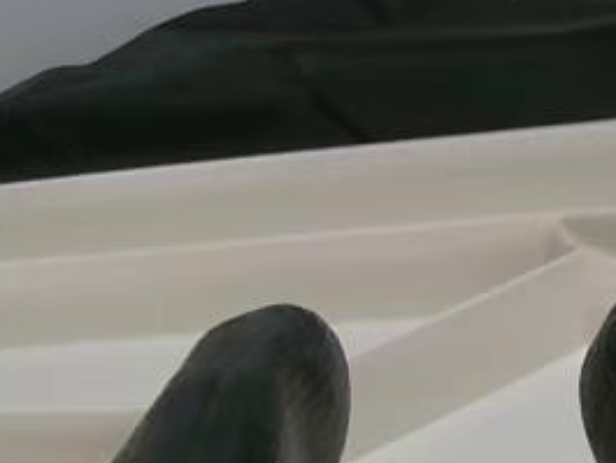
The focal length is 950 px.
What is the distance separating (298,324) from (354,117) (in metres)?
0.283

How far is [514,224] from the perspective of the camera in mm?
272

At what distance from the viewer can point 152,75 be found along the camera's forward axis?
43.9 cm

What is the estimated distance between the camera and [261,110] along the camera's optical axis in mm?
391

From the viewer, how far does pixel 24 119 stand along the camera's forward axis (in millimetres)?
430

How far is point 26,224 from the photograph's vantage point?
302 mm

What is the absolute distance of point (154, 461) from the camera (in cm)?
6.8

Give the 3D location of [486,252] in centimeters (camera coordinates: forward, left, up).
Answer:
(26.8, -5.2, -0.6)

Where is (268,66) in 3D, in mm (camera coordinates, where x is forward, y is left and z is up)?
(423, 16, 73)

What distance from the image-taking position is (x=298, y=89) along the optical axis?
15.66 inches

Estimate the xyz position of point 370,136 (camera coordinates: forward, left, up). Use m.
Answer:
(0.355, -0.025, 0.036)

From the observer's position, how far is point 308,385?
86 mm

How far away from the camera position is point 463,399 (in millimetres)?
221
